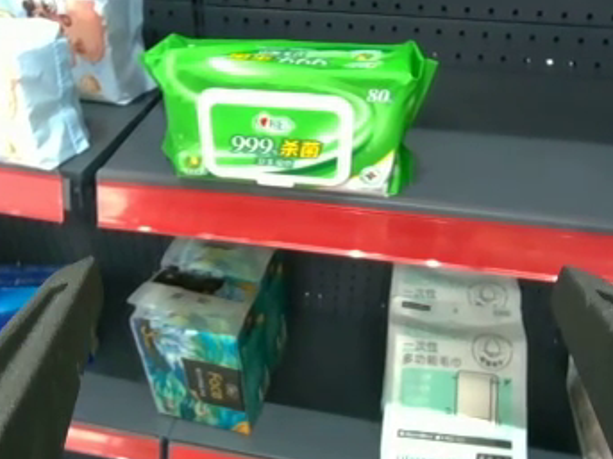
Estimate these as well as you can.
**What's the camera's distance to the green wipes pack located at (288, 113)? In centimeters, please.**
~41.7cm.

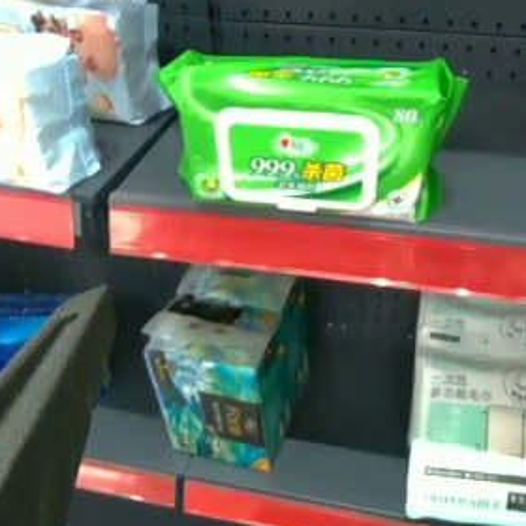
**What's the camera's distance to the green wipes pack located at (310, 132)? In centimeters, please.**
~41.6cm.

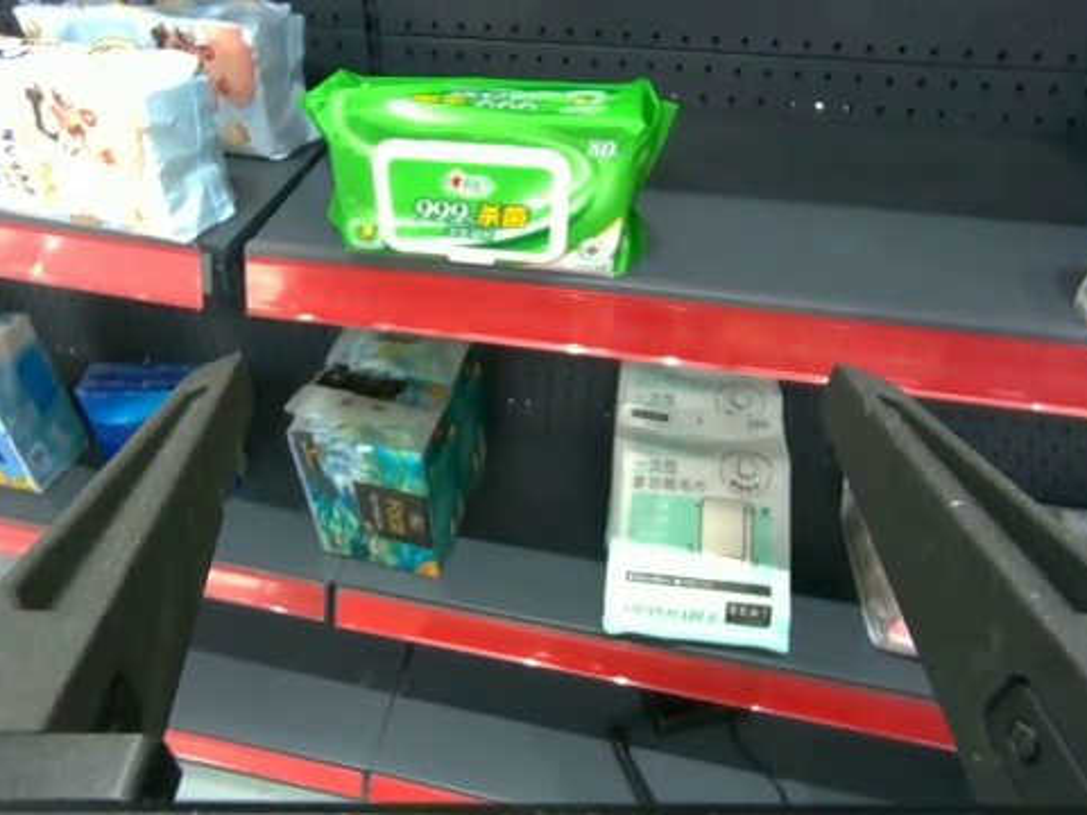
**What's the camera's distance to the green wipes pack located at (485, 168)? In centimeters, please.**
~41.6cm.

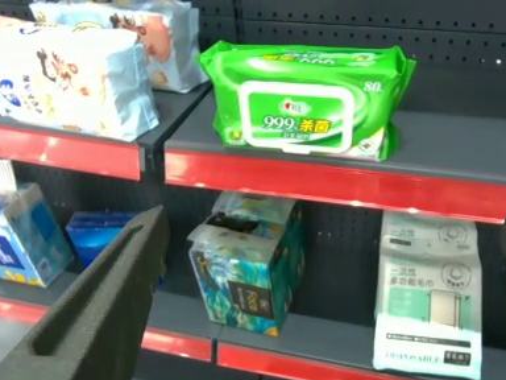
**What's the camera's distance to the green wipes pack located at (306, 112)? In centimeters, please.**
~42.6cm.

